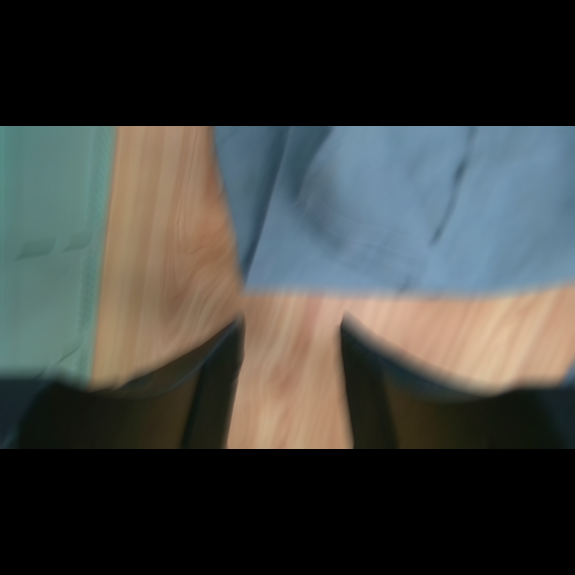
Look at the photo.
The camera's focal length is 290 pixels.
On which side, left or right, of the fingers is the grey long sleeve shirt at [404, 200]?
right
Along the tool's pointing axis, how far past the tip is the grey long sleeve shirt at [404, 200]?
9.5 cm
